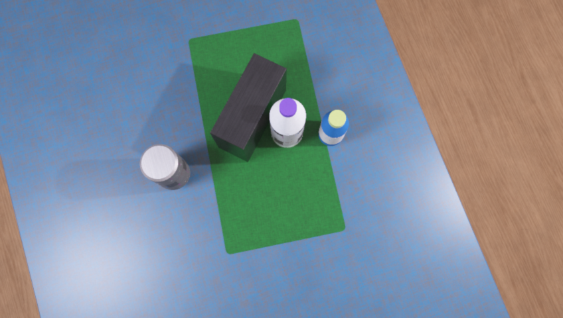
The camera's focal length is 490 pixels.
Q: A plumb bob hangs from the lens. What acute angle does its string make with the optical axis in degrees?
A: 11
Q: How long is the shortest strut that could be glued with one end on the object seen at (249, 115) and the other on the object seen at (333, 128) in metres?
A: 0.096
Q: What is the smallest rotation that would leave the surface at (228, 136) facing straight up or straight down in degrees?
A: 0
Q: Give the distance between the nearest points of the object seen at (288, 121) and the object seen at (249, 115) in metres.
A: 0.009
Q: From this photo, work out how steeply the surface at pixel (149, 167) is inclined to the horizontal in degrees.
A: 0
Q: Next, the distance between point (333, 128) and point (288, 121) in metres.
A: 0.093
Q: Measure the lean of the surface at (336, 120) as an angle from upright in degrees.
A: 90
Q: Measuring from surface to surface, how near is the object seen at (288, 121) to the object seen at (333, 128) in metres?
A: 0.031
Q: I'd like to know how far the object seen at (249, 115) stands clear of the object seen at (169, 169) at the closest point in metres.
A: 0.068
